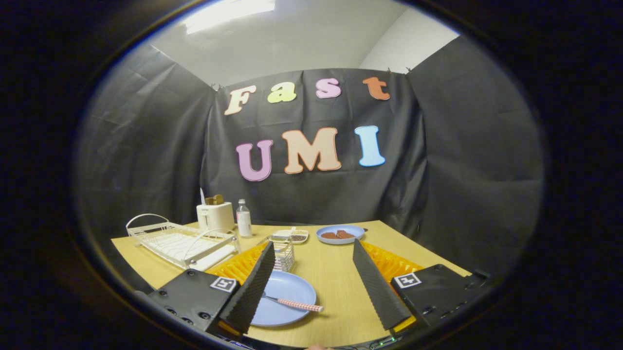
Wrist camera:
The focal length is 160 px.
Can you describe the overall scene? A two-jawed gripper reaches over a light wooden table holding plates, a white rack, a bottle and a few other items. Black cloth surrounds the table, and colourful letters on the back one spell "Fast UMI". The view is round, with dark edges like those of a fisheye lens.
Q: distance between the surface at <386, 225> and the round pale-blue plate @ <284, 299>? approx. 62.7 cm
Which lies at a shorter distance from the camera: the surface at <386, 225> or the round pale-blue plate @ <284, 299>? the round pale-blue plate @ <284, 299>
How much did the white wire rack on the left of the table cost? Can't tell from the photo.
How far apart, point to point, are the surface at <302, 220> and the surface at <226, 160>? approx. 77.4 cm
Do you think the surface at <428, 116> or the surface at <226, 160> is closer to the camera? the surface at <428, 116>
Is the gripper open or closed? Open
